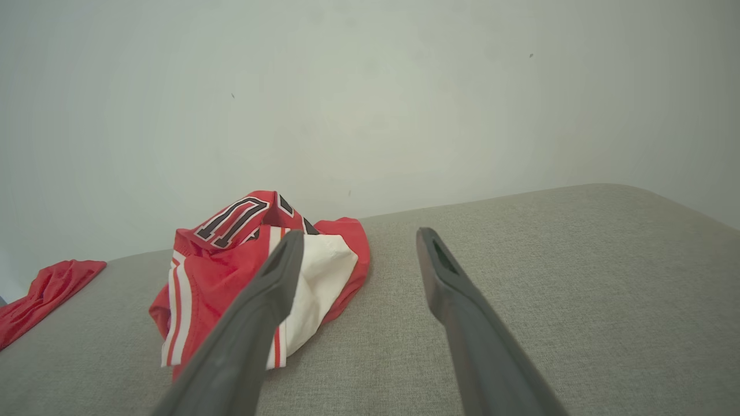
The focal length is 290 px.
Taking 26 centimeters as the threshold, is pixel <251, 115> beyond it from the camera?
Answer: yes
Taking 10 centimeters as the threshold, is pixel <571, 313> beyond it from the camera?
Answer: yes
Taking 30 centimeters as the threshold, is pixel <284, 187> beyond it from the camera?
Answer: yes
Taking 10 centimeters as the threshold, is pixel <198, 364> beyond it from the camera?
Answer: no
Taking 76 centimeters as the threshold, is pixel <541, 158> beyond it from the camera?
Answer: no
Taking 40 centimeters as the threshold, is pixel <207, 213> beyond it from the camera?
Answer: yes
